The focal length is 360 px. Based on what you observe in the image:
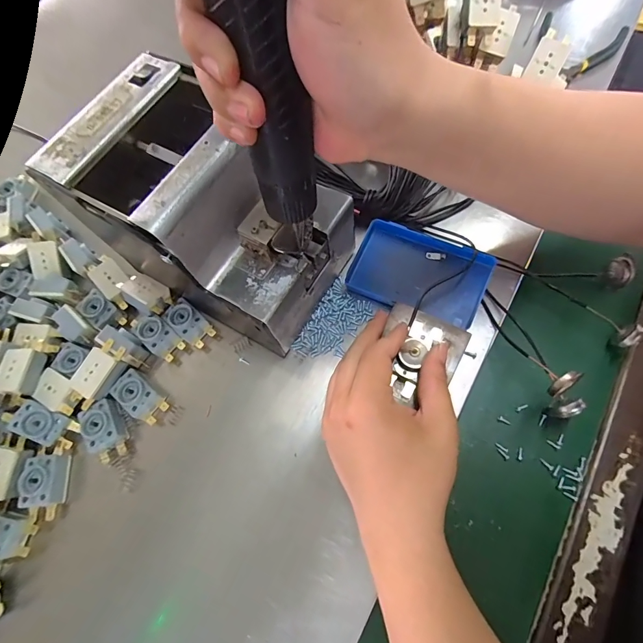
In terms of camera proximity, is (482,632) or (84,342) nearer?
(482,632)

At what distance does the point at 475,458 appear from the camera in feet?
0.961

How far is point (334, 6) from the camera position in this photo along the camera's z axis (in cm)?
12.2

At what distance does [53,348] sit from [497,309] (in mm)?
397

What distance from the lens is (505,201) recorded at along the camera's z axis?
0.238 meters

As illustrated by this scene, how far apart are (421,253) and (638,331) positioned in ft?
0.602

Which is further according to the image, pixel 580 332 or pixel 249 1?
pixel 580 332

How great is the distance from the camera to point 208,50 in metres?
0.138

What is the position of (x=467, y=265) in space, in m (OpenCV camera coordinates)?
(0.128, -0.049, 0.319)

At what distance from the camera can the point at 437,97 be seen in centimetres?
16.1

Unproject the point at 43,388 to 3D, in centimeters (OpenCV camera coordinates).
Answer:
(-23.8, 5.7, 31.1)

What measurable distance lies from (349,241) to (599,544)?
294 mm

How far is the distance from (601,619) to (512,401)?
0.149m

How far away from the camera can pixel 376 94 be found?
14.4 centimetres

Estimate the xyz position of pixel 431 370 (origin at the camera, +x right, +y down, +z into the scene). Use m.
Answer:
(0.077, 0.034, 0.254)

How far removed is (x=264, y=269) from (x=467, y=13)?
28.0 centimetres

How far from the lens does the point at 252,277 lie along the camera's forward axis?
261mm

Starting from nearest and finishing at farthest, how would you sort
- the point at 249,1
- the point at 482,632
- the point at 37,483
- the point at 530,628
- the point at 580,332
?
1. the point at 249,1
2. the point at 482,632
3. the point at 530,628
4. the point at 37,483
5. the point at 580,332

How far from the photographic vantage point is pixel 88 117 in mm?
248

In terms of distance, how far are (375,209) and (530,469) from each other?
0.841ft

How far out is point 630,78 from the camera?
17.55 inches

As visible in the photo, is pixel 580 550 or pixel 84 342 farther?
pixel 84 342

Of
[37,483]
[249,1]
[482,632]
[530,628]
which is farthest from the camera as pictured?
[37,483]
